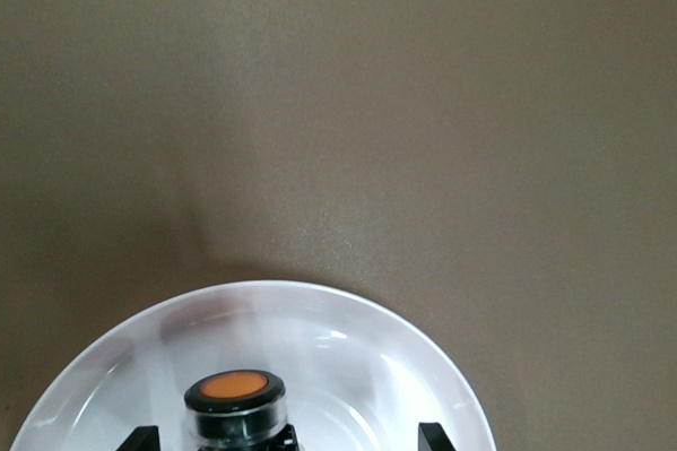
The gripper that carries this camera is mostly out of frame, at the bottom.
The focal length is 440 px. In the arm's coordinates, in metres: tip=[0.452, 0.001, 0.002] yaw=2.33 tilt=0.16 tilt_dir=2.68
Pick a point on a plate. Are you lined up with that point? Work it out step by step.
Plate: pixel (405, 361)
Going straight down, the gripper lands at: (289, 432)
Offset right in the picture ≈ 0.045 m
Offset up in the picture ≈ 0.025 m
Picture right, in the arm's axes = (cos(yaw), sin(yaw)) = (cos(2.33), sin(2.33)) = (-0.688, 0.725)
Picture up, in the arm's axes = (-sin(yaw), cos(yaw)) = (-0.725, -0.688)
Move = offset right × picture right + offset up × picture up = 0.045 × (-0.688, 0.725) + 0.025 × (-0.725, -0.688) = (-0.049, 0.015) m
Target = tip + move = (0.452, 0.001) + (-0.049, 0.015) = (0.403, 0.016) m
Distance to move = √((-0.049)² + 0.015²) = 0.051 m
Lined up (within 0.02 m)? 0.051 ≥ 0.02, so no
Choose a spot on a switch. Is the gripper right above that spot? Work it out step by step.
Switch: pixel (236, 447)
Going straight down, the gripper lands at: (289, 432)
Offset right in the picture ≈ -0.020 m
Offset up in the picture ≈ 0.005 m (measured parallel to the ground, though from here the point appears below the landing spot)
Picture right, in the arm's axes = (cos(yaw), sin(yaw)) = (cos(2.33), sin(2.33)) = (-0.688, 0.725)
Picture up, in the arm's axes = (-sin(yaw), cos(yaw)) = (-0.725, -0.688)
Move = offset right × picture right + offset up × picture up = -0.020 × (-0.688, 0.725) + 0.005 × (-0.725, -0.688) = (0.010, -0.018) m
Target = tip + move = (0.452, 0.001) + (0.010, -0.018) = (0.462, -0.017) m
Distance to move = √(0.010² + (-0.018)²) = 0.021 m
Lined up (within 0.02 m)? 0.021 ≥ 0.02, so no
